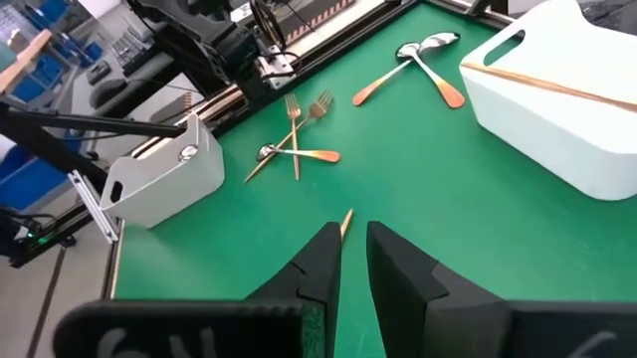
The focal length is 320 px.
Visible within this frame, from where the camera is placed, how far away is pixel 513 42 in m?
0.439

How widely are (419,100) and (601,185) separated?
251 mm

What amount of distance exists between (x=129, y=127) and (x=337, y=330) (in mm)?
519

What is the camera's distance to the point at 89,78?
115.4 cm

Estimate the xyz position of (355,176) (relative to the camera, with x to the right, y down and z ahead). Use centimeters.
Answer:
(4.3, -0.5, 43.7)

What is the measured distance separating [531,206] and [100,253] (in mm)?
2488

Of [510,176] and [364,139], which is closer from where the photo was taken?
[510,176]

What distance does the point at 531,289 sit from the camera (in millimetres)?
273

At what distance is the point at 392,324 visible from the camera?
3.06 inches

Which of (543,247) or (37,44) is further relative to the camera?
(37,44)

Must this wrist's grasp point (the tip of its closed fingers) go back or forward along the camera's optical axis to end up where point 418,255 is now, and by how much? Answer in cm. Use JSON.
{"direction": "back", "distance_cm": 3.0}

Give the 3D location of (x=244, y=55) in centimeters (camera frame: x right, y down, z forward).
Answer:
(-14.1, -22.3, 57.5)

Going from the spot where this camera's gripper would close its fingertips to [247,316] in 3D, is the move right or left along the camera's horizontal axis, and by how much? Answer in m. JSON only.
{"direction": "left", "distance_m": 0.019}

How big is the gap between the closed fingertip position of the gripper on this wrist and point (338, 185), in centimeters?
33.1

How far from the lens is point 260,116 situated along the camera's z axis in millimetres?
635

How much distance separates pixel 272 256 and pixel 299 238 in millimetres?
41

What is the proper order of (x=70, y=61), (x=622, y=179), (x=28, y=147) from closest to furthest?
(x=622, y=179)
(x=28, y=147)
(x=70, y=61)

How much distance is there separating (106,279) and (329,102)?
483mm

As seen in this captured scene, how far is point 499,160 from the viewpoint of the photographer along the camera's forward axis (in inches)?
14.16

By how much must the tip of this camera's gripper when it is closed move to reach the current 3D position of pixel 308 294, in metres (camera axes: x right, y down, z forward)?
(-0.013, 0.003, -0.048)

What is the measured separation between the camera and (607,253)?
266 millimetres

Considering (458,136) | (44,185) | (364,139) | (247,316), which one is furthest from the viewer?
(44,185)

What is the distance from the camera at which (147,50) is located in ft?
3.272

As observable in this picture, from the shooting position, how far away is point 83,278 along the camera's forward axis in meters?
2.013

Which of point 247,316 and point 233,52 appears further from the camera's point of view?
point 233,52

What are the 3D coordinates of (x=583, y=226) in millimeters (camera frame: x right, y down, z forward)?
(231, 41, 285)

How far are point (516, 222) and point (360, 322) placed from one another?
0.180 metres
